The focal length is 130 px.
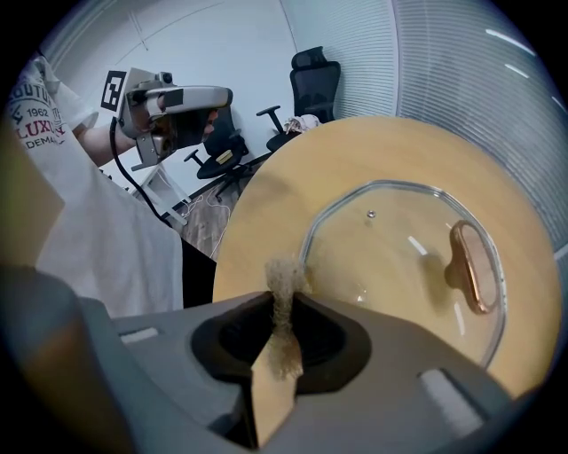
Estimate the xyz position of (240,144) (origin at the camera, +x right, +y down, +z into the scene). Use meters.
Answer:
(-0.475, -0.863, 1.257)

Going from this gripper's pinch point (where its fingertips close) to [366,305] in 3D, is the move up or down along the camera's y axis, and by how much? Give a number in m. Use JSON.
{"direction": "down", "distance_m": 0.023}

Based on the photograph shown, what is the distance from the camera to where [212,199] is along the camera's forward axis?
5.339 ft

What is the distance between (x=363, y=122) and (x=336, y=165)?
30.9 centimetres

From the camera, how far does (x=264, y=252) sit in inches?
6.66

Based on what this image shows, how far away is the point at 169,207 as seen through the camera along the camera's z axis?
4.160 feet

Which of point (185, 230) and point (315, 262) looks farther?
point (185, 230)

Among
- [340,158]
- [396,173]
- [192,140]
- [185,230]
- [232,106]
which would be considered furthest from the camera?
[185,230]

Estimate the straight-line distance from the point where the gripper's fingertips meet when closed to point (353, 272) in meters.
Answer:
0.080

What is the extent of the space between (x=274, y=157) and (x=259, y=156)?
66.35 inches

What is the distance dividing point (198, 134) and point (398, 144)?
41.6cm

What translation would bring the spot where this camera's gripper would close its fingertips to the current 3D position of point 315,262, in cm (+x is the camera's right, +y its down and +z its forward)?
(3.9, -1.3, 3.6)

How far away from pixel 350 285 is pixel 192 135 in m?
0.273

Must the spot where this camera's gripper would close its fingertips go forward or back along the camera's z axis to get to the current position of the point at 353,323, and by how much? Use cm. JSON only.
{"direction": "back", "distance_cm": 5.1}

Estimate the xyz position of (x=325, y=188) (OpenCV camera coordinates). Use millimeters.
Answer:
(64, -61, 208)

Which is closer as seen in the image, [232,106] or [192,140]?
[192,140]

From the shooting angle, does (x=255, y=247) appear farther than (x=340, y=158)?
No

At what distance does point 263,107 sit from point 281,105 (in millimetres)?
224

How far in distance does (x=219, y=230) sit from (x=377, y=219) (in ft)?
4.505

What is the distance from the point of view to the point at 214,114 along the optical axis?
13.6 centimetres

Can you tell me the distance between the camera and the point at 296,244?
16.4 cm

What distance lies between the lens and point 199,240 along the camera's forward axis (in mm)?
1275

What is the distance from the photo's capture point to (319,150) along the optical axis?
28.4 centimetres

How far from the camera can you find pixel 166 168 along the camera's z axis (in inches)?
52.13

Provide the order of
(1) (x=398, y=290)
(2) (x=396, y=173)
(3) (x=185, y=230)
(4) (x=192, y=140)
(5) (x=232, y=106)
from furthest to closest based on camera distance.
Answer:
1. (3) (x=185, y=230)
2. (5) (x=232, y=106)
3. (2) (x=396, y=173)
4. (4) (x=192, y=140)
5. (1) (x=398, y=290)

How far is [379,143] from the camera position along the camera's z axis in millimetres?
259

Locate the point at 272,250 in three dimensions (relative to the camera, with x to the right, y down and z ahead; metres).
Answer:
(-0.018, 0.031, 0.168)
